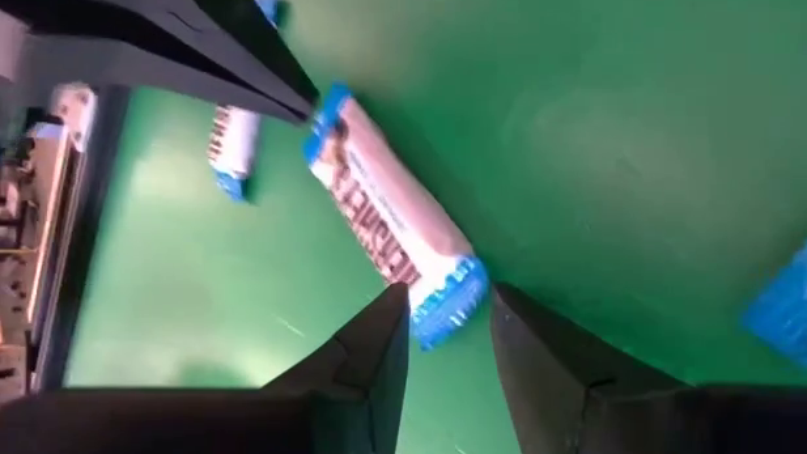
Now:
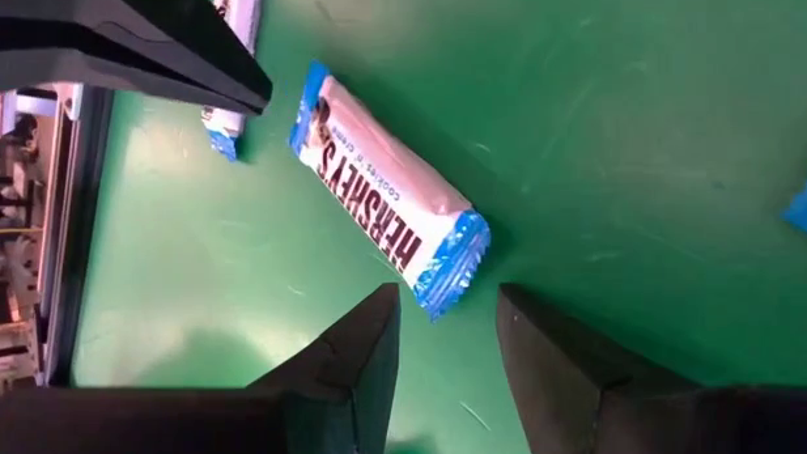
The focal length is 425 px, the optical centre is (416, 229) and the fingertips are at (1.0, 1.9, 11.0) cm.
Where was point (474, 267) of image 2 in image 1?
[469, 310]
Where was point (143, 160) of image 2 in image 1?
[147, 192]
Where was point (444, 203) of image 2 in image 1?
[447, 243]
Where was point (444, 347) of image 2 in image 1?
[436, 378]
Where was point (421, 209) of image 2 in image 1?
[426, 247]
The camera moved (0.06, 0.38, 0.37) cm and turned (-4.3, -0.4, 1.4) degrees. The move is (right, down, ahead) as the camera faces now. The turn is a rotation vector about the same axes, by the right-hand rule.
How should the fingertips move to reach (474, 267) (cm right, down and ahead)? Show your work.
Same point in image 1: (469, 310)
Lens distortion: small
With the camera's turn undone = (469, 310) rotated by (4.3, 0.4, -1.4) degrees = (473, 276)
Parallax in y = 276 - 267 = 9 px, too small to triangulate
Estimated depth ≈ 10.5 cm
Right of the camera = (x - centre x) * depth / focal length = (474 - 416) * 10.5 / 425 = 1.4 cm
Down from the camera = (y - centre y) * depth / focal length = (267 - 229) * 10.5 / 425 = 0.9 cm
Offset = (right, down, depth) - fingertips = (1.4, 0.9, 10.5) - (1.0, 1.9, 11.0) = (0.4, -1.0, -0.5) cm
Between the fingers? maybe
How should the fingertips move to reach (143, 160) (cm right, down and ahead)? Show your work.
Same point in image 1: (147, 192)
Lens distortion: small
With the camera's turn undone = (147, 192) rotated by (4.3, 0.4, -1.4) degrees = (148, 166)
Parallax in y = 166 - 160 = 6 px, too small to triangulate
Estimated depth ≈ 25.6 cm
Right of the camera ≈ -16.6 cm
Down from the camera ≈ -4.2 cm
Offset = (right, down, depth) - fingertips = (-16.6, -4.2, 25.6) - (1.0, 1.9, 11.0) = (-17.6, -6.1, 14.6) cm
Between the fingers? no
